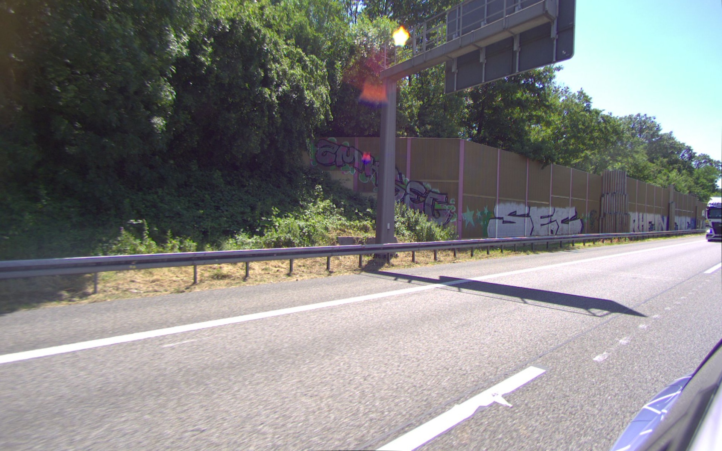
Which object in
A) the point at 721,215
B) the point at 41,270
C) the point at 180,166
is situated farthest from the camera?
the point at 721,215

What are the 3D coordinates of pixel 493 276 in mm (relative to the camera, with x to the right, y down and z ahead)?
(3669, 1436, 9986)

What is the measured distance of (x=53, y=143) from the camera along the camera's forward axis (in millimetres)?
11859

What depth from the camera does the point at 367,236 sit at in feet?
50.2

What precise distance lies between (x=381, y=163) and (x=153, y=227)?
8.26m

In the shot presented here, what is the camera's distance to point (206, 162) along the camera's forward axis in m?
15.8

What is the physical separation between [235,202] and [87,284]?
6048mm

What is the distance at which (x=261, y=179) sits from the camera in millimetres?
17507

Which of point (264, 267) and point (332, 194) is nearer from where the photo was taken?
point (264, 267)

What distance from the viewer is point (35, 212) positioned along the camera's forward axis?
9818 mm

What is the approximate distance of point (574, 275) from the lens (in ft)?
33.6

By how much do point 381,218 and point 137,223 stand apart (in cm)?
831

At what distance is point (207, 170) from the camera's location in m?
14.6

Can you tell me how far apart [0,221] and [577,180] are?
35.7 meters

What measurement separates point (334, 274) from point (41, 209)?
26.6 ft

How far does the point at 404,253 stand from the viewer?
15548 millimetres

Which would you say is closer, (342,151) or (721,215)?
(342,151)

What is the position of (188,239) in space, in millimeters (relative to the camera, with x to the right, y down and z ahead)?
(-4991, 537, 11122)

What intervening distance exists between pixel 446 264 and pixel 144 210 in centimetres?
1001

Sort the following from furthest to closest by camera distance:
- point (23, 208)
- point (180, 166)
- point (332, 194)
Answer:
point (332, 194) > point (180, 166) > point (23, 208)

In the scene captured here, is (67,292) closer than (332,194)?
Yes

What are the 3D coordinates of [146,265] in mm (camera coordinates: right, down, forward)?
(-4511, 930, 8034)

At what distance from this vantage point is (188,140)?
13760 mm
